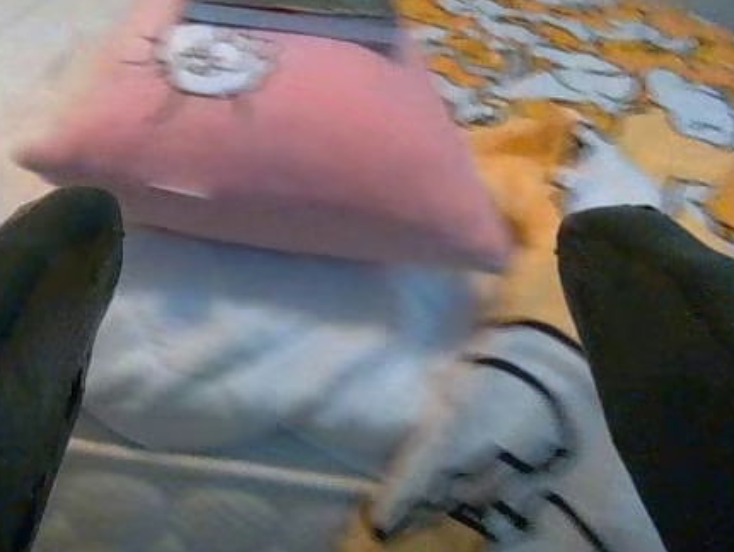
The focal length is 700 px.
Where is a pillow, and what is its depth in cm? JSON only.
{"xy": [289, 142], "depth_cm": 36.9}
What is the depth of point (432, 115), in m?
0.410
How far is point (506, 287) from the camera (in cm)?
41.3
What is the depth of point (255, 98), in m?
0.381
